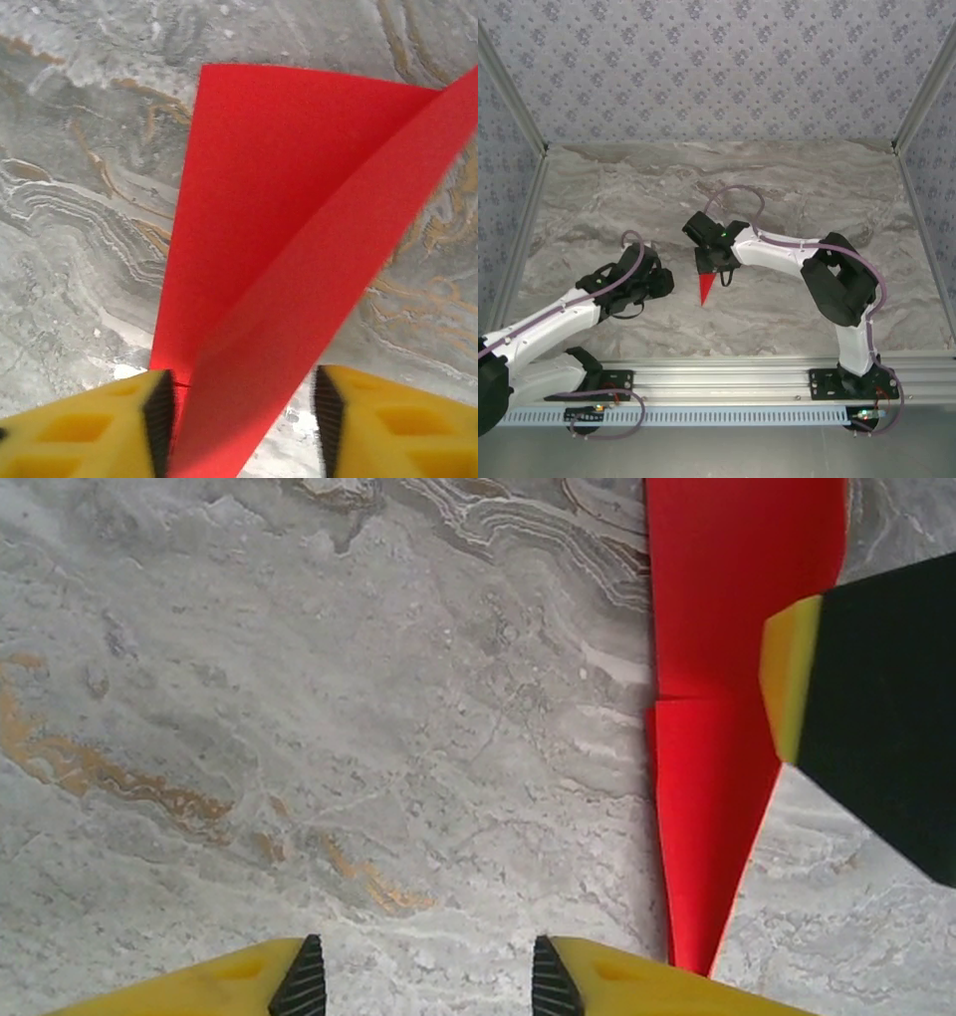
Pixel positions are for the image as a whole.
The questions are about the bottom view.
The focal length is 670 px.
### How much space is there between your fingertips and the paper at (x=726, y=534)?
~6.7 inches.

